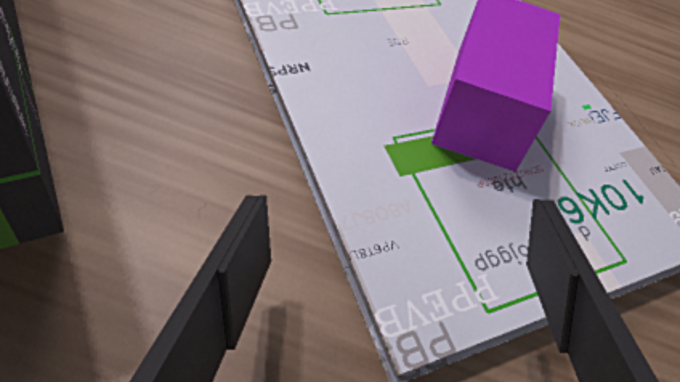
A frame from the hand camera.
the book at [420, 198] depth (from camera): 17.4 cm
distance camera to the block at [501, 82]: 16.7 cm
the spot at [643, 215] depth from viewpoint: 18.1 cm
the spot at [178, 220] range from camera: 17.0 cm
